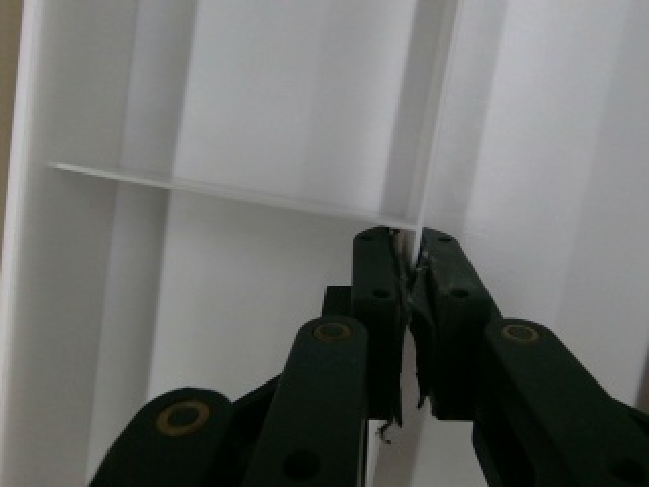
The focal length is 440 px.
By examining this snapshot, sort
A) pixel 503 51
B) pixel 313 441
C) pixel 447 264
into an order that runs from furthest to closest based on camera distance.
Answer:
1. pixel 503 51
2. pixel 447 264
3. pixel 313 441

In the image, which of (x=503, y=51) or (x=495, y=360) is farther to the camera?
(x=503, y=51)

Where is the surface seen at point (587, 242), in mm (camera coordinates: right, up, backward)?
(95, 0, -150)

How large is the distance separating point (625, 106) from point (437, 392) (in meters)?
0.129

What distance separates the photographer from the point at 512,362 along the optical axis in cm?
6.3

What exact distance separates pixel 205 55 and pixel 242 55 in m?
0.013

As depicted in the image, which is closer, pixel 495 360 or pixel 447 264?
pixel 495 360

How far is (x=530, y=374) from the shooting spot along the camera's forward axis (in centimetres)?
6.0

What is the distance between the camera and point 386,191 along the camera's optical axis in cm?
15.5

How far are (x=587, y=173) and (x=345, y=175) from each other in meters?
0.086

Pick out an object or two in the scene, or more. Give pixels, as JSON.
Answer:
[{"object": "thin white divider", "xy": [433, 130]}]

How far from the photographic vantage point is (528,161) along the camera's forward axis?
150 millimetres

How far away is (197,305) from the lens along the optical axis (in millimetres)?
167

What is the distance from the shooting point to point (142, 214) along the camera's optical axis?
161 mm

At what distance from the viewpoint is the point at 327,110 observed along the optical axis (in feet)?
0.507

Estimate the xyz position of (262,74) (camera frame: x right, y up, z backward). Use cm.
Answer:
(-2.1, 5.9, -15.6)

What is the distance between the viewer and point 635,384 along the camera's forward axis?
15.3 centimetres

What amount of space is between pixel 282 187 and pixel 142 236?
5.3 centimetres
